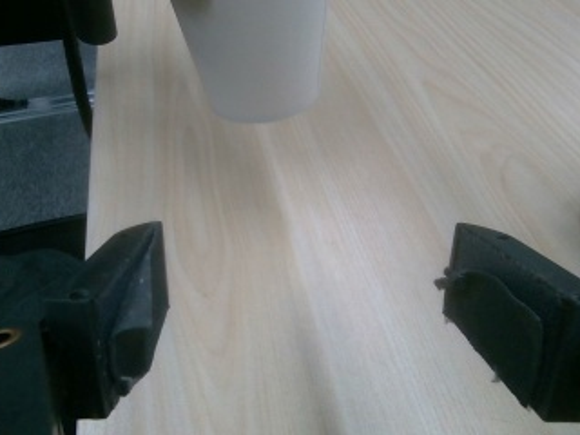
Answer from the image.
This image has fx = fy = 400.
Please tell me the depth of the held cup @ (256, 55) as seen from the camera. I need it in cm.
about 15.4 cm
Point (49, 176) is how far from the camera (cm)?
about 100.8 cm
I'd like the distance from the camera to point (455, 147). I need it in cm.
about 25.8 cm
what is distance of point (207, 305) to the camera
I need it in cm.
about 19.2 cm
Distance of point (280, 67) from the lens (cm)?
about 16.0 cm
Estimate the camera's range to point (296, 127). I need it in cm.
about 26.7 cm
